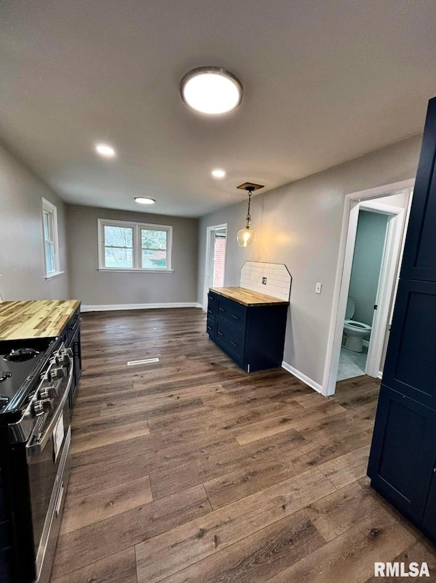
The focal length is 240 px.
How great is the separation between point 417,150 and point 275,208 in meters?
1.75

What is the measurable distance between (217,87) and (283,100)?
0.43 metres

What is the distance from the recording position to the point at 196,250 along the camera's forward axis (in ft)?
21.6

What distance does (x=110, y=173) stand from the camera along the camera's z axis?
3.08 metres

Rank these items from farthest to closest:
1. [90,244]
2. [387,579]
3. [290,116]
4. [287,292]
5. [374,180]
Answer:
[90,244] → [287,292] → [374,180] → [290,116] → [387,579]

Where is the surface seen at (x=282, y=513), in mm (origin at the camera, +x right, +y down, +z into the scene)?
(379, 1309, 1411)

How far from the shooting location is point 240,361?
10.3 ft

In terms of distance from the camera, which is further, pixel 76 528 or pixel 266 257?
pixel 266 257

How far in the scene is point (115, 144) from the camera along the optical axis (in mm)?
2242

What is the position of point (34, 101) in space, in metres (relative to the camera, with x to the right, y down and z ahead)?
(-1.26, -1.30, 1.64)

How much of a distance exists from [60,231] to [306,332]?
480 centimetres

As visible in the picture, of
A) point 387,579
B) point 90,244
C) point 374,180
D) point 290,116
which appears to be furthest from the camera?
point 90,244

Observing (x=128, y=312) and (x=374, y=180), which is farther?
(x=128, y=312)

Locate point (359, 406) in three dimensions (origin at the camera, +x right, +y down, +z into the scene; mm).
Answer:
(1476, 1198, 2504)

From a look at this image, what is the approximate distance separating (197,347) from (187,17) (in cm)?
353

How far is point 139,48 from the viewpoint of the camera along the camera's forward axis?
118 cm

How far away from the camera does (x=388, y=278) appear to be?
2910mm

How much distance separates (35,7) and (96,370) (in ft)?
9.89

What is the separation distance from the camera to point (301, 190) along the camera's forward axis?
2961 millimetres

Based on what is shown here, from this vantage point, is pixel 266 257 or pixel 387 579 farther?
pixel 266 257

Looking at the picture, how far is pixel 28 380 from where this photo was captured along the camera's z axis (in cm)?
102

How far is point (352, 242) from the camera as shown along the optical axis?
8.13ft

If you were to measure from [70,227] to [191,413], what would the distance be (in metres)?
5.06
